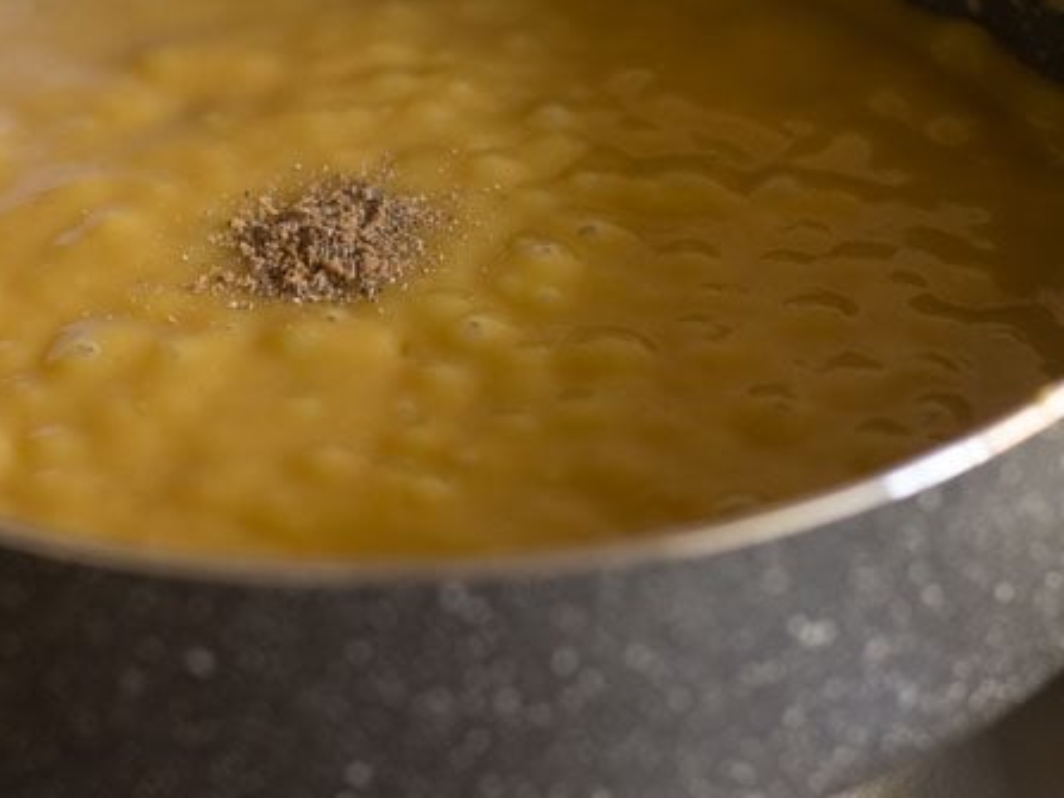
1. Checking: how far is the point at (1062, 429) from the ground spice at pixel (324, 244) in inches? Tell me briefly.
Best guess: 6 inches.
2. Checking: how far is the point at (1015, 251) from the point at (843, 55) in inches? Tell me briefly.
Best guess: 3 inches.
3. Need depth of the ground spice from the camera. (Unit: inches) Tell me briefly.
I'd say 21 inches.
